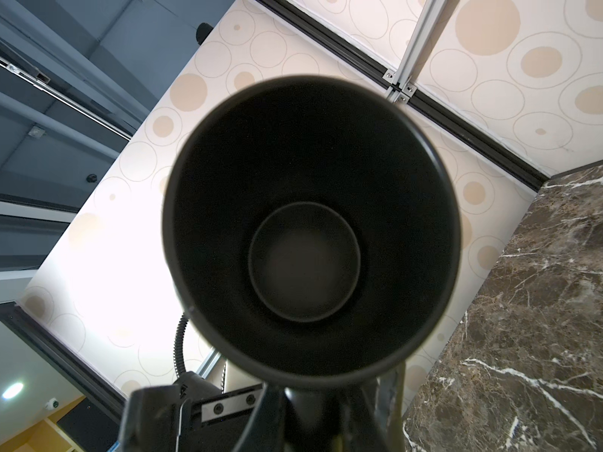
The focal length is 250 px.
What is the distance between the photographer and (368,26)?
1.947 ft

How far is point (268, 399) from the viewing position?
0.224 ft

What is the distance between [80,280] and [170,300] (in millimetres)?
248

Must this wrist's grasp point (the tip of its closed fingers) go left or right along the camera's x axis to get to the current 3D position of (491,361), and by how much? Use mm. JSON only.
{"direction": "right", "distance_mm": 323}

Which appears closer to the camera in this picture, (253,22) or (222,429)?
(222,429)

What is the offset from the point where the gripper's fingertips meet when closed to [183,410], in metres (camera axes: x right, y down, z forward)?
(-0.075, 0.055, 0.064)

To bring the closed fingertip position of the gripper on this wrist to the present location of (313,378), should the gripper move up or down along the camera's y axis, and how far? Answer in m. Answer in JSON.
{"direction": "up", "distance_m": 0.018}

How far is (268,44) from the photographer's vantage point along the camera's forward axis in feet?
2.357

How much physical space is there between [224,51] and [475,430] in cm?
96.4

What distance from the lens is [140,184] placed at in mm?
705

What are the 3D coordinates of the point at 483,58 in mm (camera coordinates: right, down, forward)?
(360, -310, 477)

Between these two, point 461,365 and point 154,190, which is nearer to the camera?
point 461,365

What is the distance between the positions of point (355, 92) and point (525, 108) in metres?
0.645

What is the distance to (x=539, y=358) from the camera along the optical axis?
34.9cm

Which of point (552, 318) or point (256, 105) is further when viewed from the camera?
point (552, 318)

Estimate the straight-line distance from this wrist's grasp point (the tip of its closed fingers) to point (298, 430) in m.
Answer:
0.034

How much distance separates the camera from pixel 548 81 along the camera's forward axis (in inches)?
17.06

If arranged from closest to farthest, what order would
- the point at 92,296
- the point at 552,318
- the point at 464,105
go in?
the point at 552,318 < the point at 464,105 < the point at 92,296

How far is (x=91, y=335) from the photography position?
681 millimetres

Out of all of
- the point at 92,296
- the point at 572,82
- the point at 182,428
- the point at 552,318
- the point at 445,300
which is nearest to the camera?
the point at 445,300

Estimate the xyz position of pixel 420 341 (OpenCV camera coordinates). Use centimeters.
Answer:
(2.8, 2.6, 5.9)

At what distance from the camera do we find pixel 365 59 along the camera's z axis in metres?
0.661

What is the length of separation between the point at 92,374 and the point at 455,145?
1083 millimetres

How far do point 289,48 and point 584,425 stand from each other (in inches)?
34.70

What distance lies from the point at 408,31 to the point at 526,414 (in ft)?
2.199

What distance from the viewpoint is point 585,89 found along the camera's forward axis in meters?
0.405

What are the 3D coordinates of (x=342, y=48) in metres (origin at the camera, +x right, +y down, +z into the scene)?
(0.112, -0.449, 0.671)
